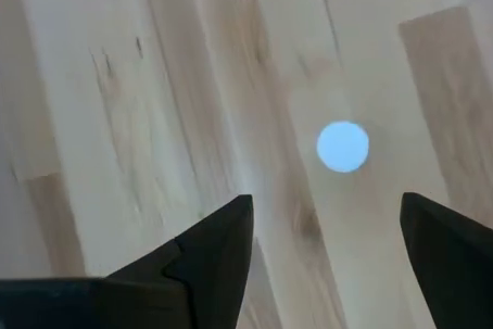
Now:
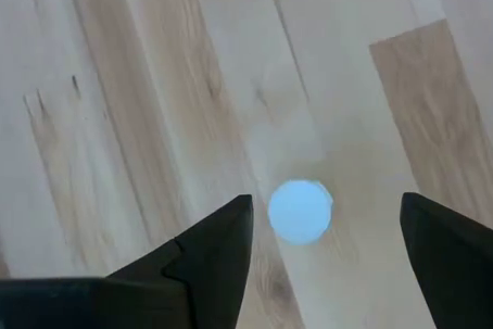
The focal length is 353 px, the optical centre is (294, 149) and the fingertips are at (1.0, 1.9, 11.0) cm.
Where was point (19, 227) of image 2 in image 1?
[82, 170]
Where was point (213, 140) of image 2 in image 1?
[258, 100]
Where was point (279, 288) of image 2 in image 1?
[310, 228]
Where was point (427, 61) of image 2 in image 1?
[447, 41]
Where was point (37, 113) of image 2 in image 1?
[103, 70]
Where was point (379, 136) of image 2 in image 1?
[403, 104]
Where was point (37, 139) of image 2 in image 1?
[103, 94]
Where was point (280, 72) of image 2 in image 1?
[320, 42]
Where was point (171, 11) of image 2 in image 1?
out of view
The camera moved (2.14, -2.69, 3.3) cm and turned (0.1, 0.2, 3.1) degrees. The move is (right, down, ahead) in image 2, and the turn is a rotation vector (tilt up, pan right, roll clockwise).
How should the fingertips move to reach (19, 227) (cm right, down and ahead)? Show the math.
Match in image 1: (82, 170)
Lens distortion: small
Without the rotation = (82, 170) rotated by (-0.1, -0.2, -3.1) degrees = (82, 182)
Shift in x = 82 - 19 = 63 px
Pixels from centre = 82 - 294 = -212 px
Depth = (focal length · move right - pixels from centre · move ahead) / shift = (353 · 2.14 - (-212) · 3.3) / 63 = (755.42 - (-699.6)) / 63 = 1455.02 / 63 = 23.1 cm
Right of the camera ≈ -18.3 cm
Down from the camera ≈ 5.2 cm
From the fingertips = (right, down, depth) - fingertips = (-18.3, 5.2, 23.1) - (1.0, 1.9, 11.0) = (-19.3, 3.3, 12.1) cm
Is that point where the fingertips would close? no
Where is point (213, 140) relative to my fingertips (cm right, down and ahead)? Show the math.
Match in image 1: (258, 100)
Lens distortion: small
Without the rotation = (258, 100) rotated by (-0.1, -0.2, -3.1) degrees = (254, 103)
Shift in x = 254 - 213 = 41 px
Pixels from centre = 254 - 294 = -40 px
Depth = (focal length · move right - pixels from centre · move ahead) / shift = (353 · 2.14 - (-40) · 3.3) / 41 = (755.42 - (-132)) / 41 = 887.42 / 41 = 21.6 cm
Right of the camera = (x - centre x) · depth / focal length = (213 - 294) · 21.6 / 353 = -5.0 cm
Down from the camera = (y - centre y) · depth / focal length = (140 - 149) · 21.6 / 353 = -0.6 cm
From the fingertips = (right, down, depth) - fingertips = (-5.0, -0.6, 21.6) - (1.0, 1.9, 11.0) = (-6.0, -2.5, 10.6) cm
Is that point where the fingertips would close? no
